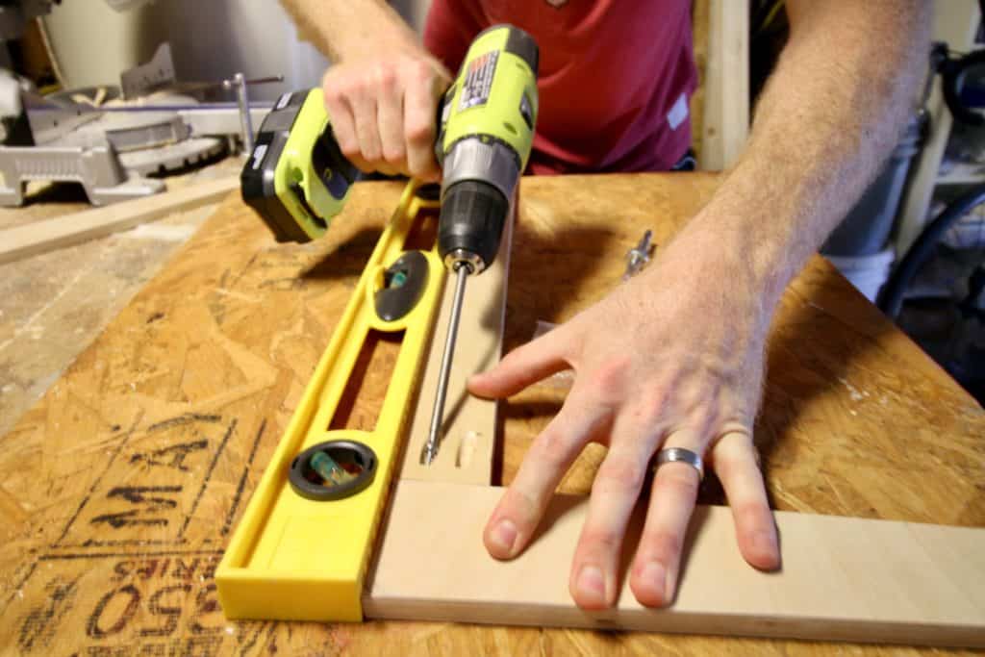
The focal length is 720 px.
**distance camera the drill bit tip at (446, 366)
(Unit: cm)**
40.9 centimeters

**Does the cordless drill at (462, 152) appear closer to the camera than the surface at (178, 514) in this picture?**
no

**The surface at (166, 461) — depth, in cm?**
40.2 centimeters

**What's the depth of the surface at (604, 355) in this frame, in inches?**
14.9 inches

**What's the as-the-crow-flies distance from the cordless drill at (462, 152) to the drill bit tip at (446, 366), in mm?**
146 millimeters

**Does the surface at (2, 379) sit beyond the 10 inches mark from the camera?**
yes

